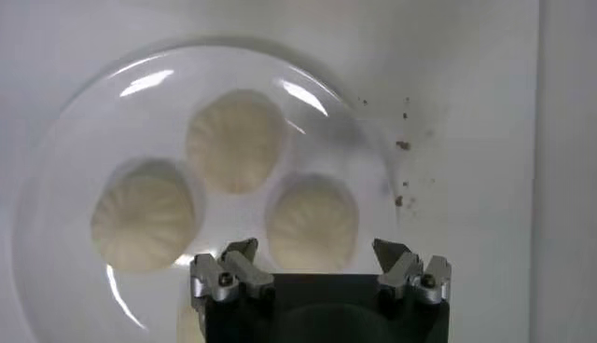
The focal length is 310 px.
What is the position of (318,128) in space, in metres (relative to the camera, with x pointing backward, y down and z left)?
(-0.281, -0.041, -0.015)

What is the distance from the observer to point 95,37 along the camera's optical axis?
26.9 centimetres

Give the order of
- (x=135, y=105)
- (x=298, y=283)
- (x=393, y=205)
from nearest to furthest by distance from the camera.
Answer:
1. (x=298, y=283)
2. (x=135, y=105)
3. (x=393, y=205)

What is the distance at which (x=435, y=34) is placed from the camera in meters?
0.307

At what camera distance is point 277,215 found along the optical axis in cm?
28.3

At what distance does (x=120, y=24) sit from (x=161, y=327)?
27.3cm

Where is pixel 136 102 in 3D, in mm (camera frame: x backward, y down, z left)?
(-256, -60, 140)

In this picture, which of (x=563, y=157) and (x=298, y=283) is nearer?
(x=298, y=283)

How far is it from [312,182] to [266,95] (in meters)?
0.089

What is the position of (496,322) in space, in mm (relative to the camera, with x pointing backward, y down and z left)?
(-314, 155, -202)

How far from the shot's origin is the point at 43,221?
251 millimetres

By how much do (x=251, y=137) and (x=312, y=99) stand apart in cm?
6.5

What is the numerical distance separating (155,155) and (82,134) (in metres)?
0.057

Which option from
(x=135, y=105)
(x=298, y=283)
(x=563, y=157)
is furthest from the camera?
(x=563, y=157)

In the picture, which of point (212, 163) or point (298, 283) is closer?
point (298, 283)

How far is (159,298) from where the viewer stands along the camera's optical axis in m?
0.270

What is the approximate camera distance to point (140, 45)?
0.895 feet

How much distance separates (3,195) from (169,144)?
0.472 ft

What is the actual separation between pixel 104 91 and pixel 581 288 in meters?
0.494

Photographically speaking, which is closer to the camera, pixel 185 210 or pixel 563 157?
pixel 185 210

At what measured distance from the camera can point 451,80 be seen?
309 mm

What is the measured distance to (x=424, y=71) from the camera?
1.003 feet

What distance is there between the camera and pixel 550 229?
323 mm
